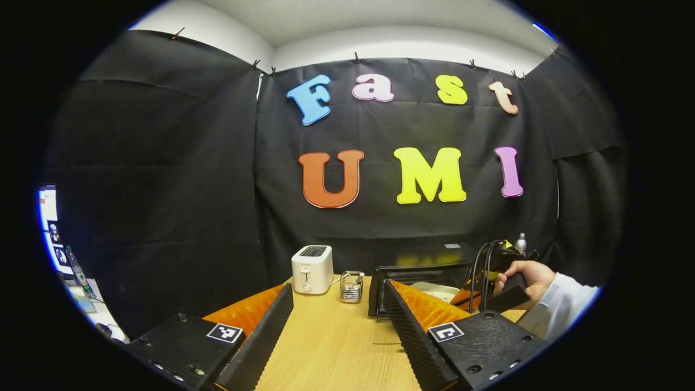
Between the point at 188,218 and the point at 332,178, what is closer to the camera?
the point at 188,218

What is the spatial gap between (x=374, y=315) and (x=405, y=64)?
1.395m

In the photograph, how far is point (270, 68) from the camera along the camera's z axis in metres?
1.038

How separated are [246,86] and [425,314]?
126.5cm

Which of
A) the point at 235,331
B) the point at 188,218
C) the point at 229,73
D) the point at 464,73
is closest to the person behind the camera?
the point at 235,331

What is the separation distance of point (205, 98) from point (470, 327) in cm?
109.3

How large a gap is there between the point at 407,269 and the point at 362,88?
1030mm

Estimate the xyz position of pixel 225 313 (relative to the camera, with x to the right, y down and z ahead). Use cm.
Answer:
(-7.0, 7.8, 7.9)

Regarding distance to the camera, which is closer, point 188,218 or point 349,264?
point 188,218

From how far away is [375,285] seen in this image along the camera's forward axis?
0.445m

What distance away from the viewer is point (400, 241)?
82.8cm

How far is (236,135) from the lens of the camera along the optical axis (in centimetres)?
82.4

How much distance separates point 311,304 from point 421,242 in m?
0.544

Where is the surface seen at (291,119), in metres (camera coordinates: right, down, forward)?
(-0.304, -0.483, 0.998)

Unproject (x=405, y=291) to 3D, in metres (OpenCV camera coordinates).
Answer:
(0.043, 0.078, 0.122)

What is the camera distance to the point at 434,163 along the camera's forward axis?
85.8cm

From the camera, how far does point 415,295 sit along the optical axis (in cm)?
11.5

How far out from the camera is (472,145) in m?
0.837

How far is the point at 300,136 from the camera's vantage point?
0.985m

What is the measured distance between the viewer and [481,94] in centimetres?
84.5

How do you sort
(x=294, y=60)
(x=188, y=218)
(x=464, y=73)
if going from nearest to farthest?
(x=188, y=218) < (x=464, y=73) < (x=294, y=60)

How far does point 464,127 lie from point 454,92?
0.281m

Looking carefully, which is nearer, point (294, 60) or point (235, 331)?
point (235, 331)
